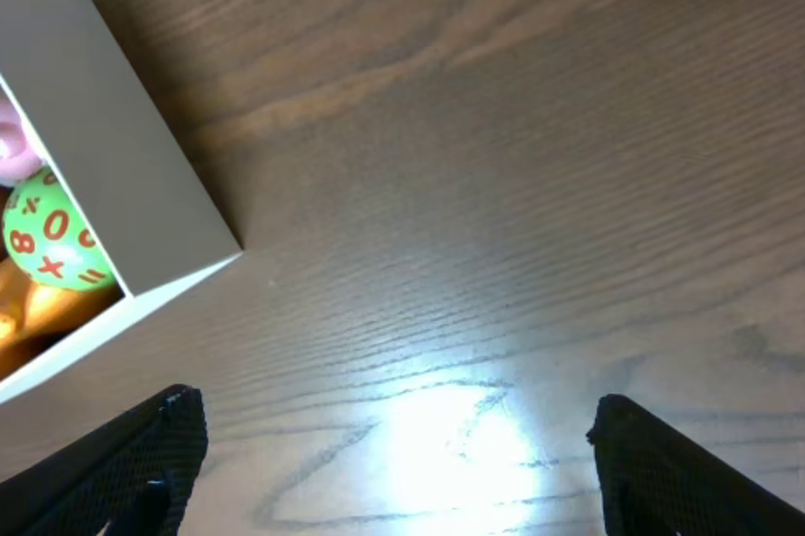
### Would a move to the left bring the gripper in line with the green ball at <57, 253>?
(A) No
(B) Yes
B

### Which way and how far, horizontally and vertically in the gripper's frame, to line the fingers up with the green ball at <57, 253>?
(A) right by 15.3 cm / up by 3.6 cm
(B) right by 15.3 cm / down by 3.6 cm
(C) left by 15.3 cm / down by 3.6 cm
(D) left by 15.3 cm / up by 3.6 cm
C

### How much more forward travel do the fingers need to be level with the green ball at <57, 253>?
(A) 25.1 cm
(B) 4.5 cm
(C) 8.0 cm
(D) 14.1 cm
D

